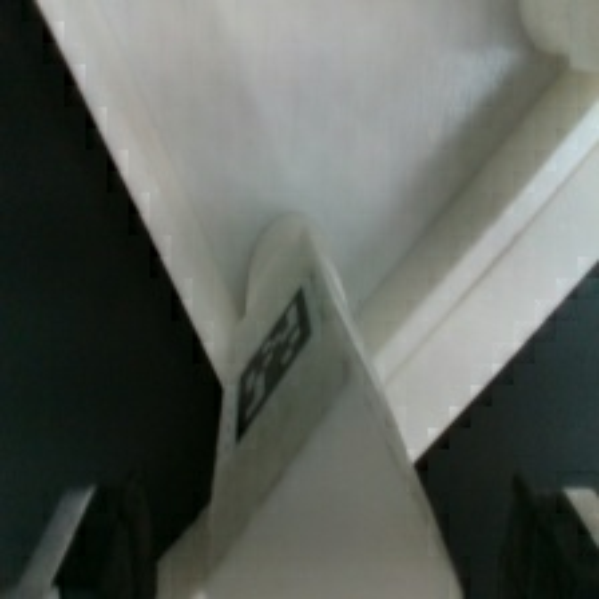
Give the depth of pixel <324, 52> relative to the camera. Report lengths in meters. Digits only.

0.145

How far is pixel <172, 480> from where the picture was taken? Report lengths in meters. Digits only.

0.170

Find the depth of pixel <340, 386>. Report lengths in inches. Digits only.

2.8

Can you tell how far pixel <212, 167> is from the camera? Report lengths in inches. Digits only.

5.8

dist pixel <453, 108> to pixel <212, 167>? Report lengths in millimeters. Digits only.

87

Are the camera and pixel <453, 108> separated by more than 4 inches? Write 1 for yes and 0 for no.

1

